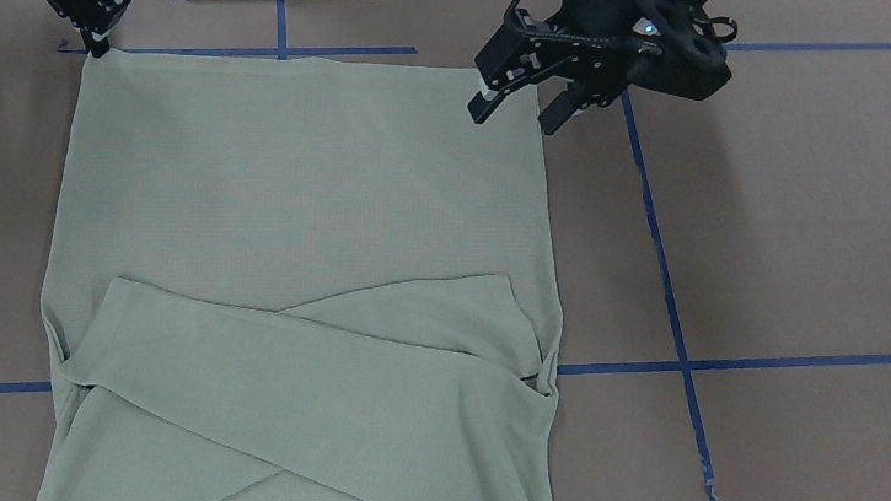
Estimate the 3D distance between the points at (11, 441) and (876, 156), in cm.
98.5
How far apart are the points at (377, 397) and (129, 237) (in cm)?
30.8
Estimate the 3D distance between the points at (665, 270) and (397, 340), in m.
0.30
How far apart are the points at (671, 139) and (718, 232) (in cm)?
12.3
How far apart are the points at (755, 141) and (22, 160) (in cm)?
82.4
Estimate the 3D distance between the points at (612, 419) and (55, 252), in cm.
58.6
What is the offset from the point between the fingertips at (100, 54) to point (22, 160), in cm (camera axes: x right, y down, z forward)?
-7.3, 12.4, -3.9
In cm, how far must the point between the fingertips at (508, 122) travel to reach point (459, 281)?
19.7
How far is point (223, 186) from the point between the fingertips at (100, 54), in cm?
21.6
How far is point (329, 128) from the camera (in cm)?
95.5
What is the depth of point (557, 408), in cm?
82.2
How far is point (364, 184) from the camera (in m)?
0.93
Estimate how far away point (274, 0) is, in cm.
102.3
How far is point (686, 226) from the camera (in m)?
0.93
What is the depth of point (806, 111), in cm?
100.4
